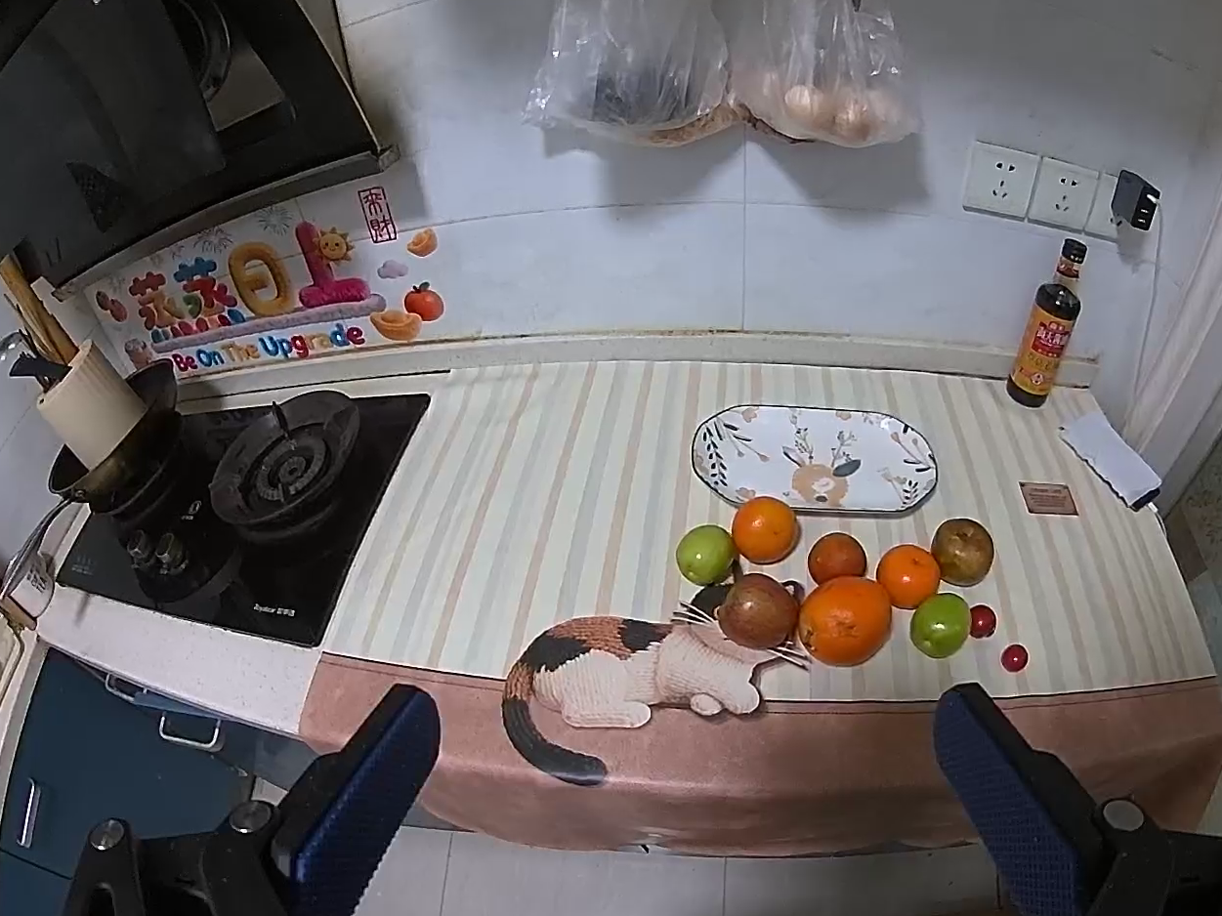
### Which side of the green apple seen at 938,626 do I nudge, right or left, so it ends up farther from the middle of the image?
left

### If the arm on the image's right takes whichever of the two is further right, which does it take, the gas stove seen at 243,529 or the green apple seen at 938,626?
the green apple

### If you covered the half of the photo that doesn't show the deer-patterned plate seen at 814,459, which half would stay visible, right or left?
right

